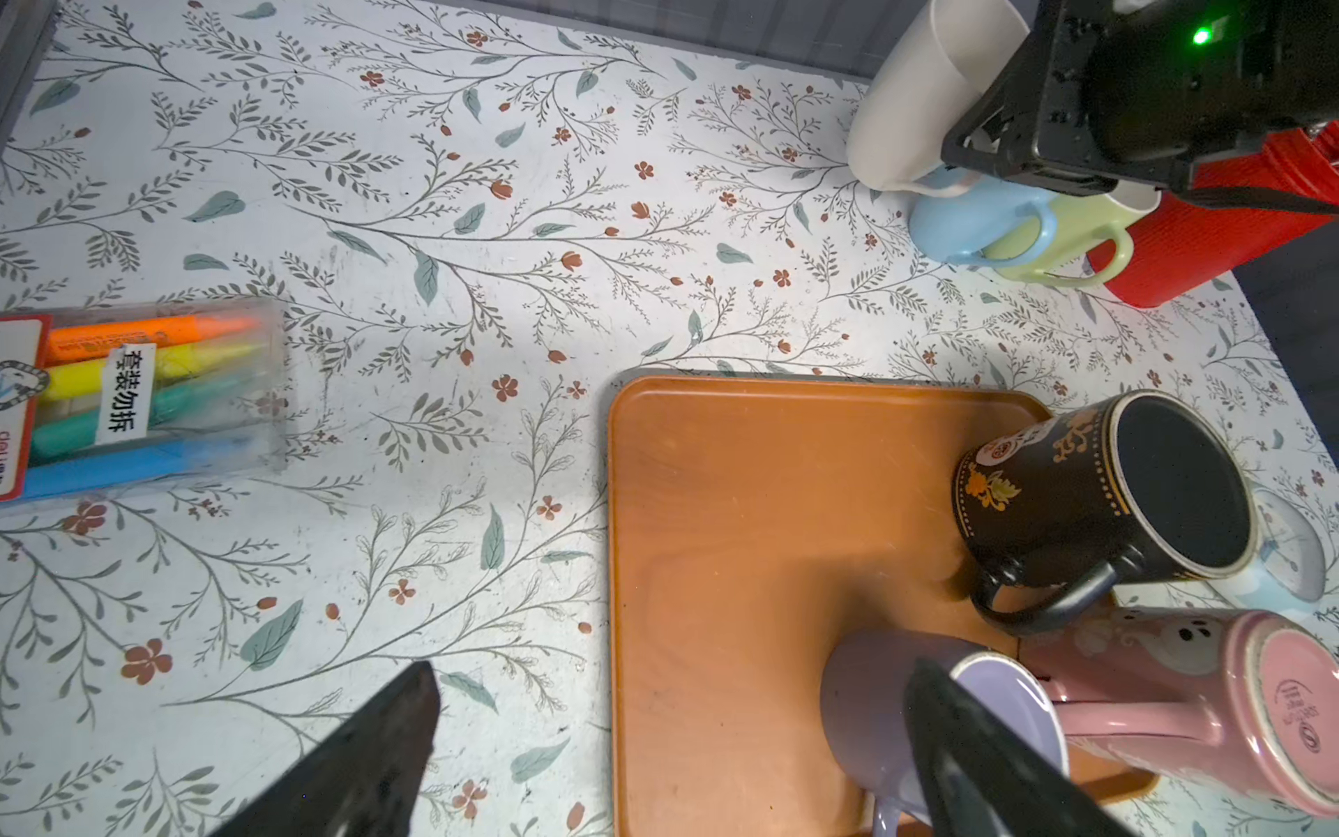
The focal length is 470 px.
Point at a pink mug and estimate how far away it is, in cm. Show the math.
Location: (1201, 695)
Opposite edges: (1167, 774), (1212, 609)
Size in the image = √((1212 - 1167)² + (774 - 609)²) = 171 px
True size ≈ 8.7 cm
Depth = focal length · true size / size in the image = 470 · 8.7 / 171 = 23.9 cm
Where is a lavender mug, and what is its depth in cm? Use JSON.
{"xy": [872, 664], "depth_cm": 26.5}
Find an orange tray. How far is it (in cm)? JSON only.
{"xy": [783, 533], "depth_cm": 31.6}
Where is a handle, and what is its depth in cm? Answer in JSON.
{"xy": [1048, 614], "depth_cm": 26.6}
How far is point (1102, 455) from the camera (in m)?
0.262
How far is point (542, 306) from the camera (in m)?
0.331
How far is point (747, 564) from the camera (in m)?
0.304
